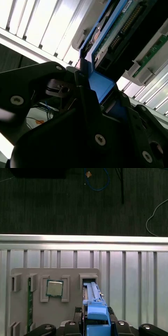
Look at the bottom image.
With the gripper opened to 0.021 metres, will the square CPU chip at pixel (x=55, y=288) fit between the fingers? Reply YES or NO. NO
Which sits further from the lens, the disk at pixel (x=95, y=306) or the square CPU chip at pixel (x=55, y=288)? the square CPU chip
how far between the square CPU chip at pixel (x=55, y=288) and the green memory stick at pixel (x=29, y=302) ~0.061 metres
If I'm looking through this camera, how far away is the green memory stick at pixel (x=29, y=302)? ~0.298 metres
